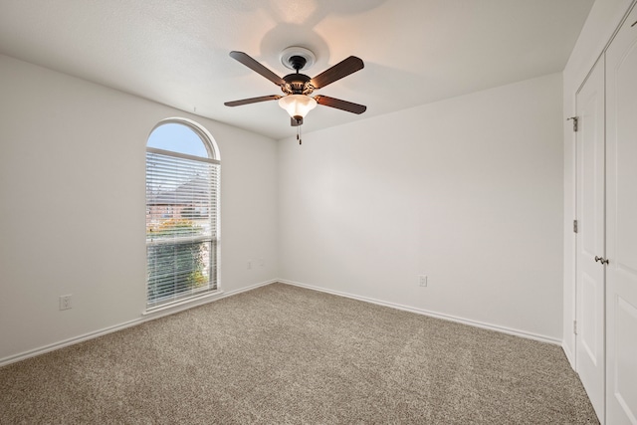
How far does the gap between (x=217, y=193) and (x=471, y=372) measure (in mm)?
3364

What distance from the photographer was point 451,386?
1792mm

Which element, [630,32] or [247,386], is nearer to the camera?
[630,32]

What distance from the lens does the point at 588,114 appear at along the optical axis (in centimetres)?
170

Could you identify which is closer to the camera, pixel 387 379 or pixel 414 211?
pixel 387 379

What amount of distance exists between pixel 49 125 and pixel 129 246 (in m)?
1.26

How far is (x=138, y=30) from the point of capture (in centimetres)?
177

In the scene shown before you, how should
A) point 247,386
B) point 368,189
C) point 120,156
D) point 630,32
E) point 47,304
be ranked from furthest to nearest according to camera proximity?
point 368,189, point 120,156, point 47,304, point 247,386, point 630,32

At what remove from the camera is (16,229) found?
2111mm

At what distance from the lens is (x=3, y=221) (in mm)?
2055

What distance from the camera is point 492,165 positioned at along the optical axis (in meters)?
2.64

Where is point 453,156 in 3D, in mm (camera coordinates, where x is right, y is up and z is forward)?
(1463, 605, 2859)

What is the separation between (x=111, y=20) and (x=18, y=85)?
1191mm

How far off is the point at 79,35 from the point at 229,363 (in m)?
2.61

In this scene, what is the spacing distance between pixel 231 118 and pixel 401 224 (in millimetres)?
2569

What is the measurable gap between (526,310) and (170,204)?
393cm

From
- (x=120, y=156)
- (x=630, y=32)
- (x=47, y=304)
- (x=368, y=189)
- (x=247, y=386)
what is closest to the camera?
(x=630, y=32)

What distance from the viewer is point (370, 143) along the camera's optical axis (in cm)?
346

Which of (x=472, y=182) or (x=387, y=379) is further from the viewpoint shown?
(x=472, y=182)

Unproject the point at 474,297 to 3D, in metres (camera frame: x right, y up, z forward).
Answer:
(1.62, -0.88, 2.74)

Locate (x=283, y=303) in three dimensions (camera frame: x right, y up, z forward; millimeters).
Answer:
(-460, -1179, 3430)

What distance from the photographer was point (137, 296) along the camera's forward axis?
2.83 m

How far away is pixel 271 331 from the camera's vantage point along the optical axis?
2617mm
